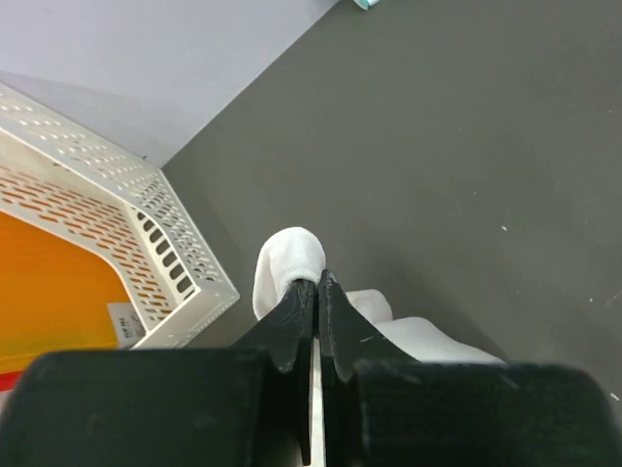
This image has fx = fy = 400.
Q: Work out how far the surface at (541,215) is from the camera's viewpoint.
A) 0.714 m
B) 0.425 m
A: B
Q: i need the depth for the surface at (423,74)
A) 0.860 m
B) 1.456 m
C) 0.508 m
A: C
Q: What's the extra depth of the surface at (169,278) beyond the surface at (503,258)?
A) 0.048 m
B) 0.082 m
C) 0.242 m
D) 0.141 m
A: D
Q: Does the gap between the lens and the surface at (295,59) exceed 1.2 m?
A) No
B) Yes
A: A
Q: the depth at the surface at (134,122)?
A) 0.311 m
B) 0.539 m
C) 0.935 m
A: B
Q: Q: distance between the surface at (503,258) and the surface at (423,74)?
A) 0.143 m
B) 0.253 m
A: B
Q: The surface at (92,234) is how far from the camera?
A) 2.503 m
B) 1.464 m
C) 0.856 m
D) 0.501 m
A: D
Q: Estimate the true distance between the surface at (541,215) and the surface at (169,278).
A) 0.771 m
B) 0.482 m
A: B
